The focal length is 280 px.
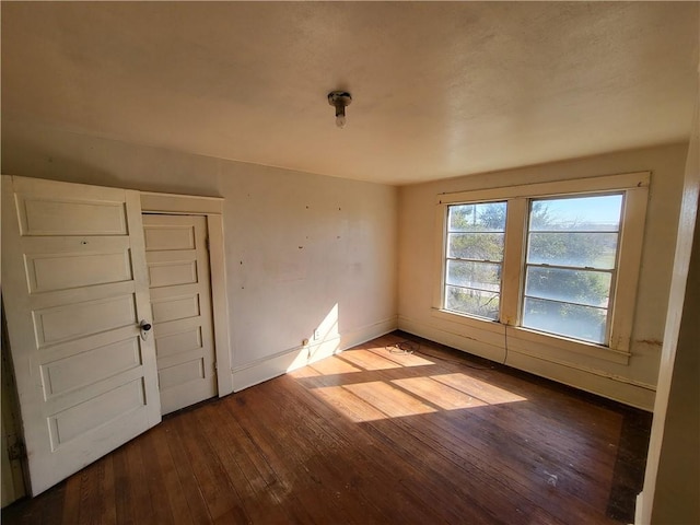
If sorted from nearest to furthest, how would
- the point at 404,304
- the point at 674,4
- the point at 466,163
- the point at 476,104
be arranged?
1. the point at 674,4
2. the point at 476,104
3. the point at 466,163
4. the point at 404,304

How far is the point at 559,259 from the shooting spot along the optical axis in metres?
3.04

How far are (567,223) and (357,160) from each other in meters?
2.37

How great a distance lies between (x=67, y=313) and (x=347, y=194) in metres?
3.03

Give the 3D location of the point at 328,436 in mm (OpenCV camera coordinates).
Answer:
(-179, 1464, 2316)

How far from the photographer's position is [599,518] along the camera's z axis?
1646 mm

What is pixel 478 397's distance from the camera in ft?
9.34

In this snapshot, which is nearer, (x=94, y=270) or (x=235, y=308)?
(x=94, y=270)

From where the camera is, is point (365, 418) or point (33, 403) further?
point (365, 418)

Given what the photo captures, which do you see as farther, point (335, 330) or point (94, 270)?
point (335, 330)

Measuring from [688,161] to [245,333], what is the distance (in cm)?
339

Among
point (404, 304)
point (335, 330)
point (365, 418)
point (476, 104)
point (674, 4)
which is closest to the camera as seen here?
point (674, 4)

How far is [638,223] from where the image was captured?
254cm

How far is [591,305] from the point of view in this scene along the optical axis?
9.45ft

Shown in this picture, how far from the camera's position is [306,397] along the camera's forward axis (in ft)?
9.45

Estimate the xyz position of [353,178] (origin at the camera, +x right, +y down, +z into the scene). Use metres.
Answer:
(0.05, -1.18, 3.89)

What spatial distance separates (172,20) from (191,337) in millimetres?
2489

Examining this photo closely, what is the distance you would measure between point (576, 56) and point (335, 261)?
9.93 feet

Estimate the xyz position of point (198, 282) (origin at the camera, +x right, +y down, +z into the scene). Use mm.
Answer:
(-1464, 196, 2668)

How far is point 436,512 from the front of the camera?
1.69 m

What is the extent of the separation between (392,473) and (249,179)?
9.55 ft

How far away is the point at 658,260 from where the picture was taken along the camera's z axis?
2.48 m

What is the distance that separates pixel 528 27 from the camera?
3.29 feet
